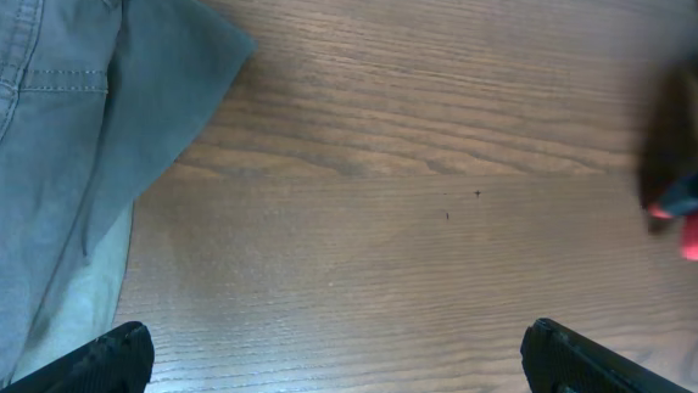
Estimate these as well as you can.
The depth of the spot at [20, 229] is 16.9 centimeters.
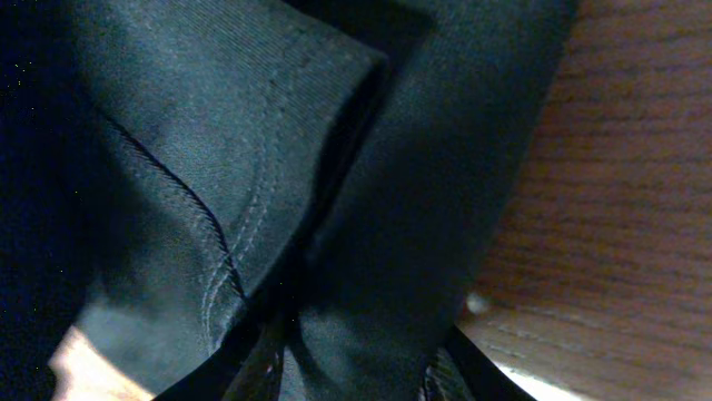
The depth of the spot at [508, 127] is 7.1 centimeters.
